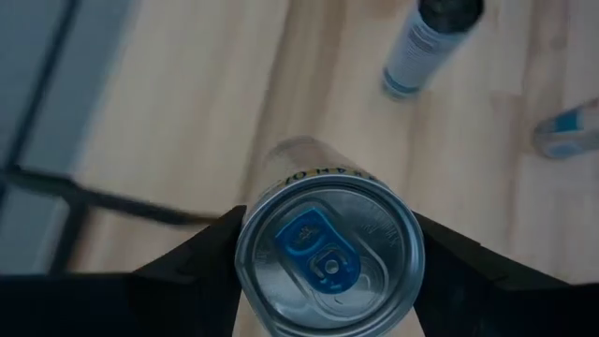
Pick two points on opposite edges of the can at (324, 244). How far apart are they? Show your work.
Real size ≈ 5.1 cm
Edges: (244, 222), (423, 273)
Size in pixels = √((423 - 244)² + (273 - 222)²) = 186 px
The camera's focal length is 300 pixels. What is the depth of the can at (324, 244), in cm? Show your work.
Distance from the camera = focal length × real size / size in pixels = 300 × 5.1 / 186 = 8.2 cm
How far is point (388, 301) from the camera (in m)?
0.08
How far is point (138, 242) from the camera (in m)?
0.38
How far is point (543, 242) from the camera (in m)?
0.36
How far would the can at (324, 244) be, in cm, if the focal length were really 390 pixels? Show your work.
Distance from the camera = focal length × real size / size in pixels = 390 × 5.1 / 186 = 10.7 cm
